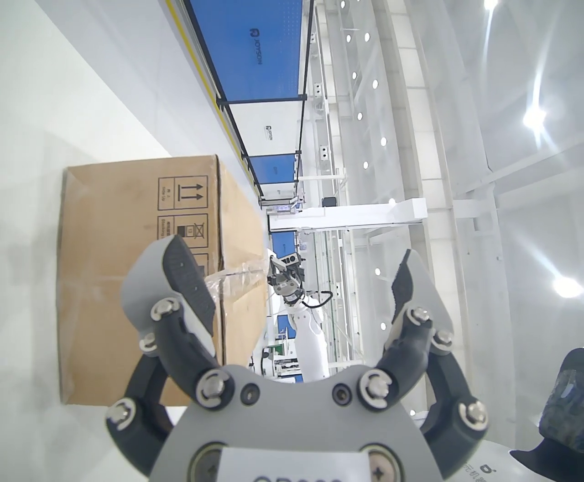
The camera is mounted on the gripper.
the spot at pixel [149, 63] distance from viewpoint ... 1.29 m
the spot at pixel [392, 165] camera depth ... 5.85 m
camera range to the spot at pixel [533, 172] ... 3.17 m
the spot at pixel [149, 63] → the spot at pixel [392, 165] length ... 5.81 m
depth at the spot at pixel [380, 237] ... 6.44 m
